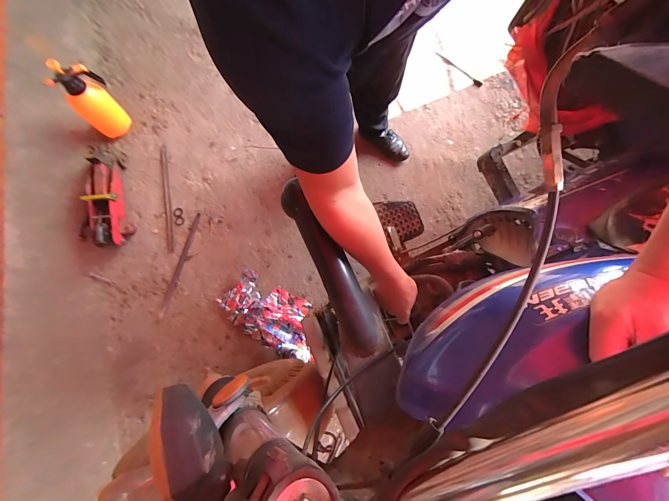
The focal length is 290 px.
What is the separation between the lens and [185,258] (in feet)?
3.923

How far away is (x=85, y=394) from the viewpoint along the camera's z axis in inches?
43.87

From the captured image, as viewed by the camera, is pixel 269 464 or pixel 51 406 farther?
pixel 51 406

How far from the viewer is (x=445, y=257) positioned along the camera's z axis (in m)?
0.747

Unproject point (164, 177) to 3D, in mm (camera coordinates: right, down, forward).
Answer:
(-745, -320, 1259)

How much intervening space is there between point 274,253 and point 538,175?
4.327 ft

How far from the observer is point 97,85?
1129 mm

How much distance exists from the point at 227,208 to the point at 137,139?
53.3cm

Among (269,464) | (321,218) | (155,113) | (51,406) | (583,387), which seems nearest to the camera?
(583,387)

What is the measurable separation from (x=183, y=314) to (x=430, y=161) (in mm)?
1275

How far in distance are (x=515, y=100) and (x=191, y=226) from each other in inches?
65.77

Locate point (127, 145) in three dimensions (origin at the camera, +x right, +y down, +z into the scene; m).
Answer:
(-0.935, -0.473, 1.294)

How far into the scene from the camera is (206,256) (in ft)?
4.017

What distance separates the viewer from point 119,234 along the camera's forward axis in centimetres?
112.7

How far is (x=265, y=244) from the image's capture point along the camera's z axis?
4.100 ft

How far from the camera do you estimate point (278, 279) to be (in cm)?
122.1

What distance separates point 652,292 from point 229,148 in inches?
55.36

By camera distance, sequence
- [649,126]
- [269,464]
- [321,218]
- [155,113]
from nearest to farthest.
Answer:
1. [269,464]
2. [321,218]
3. [649,126]
4. [155,113]

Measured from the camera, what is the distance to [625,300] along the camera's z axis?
0.720ft

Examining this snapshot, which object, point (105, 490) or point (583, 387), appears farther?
point (105, 490)

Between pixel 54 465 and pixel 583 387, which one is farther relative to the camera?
pixel 54 465

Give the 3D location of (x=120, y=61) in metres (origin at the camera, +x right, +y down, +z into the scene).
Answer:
(-1.069, -0.946, 1.434)

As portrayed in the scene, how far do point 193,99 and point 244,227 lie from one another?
0.692 m
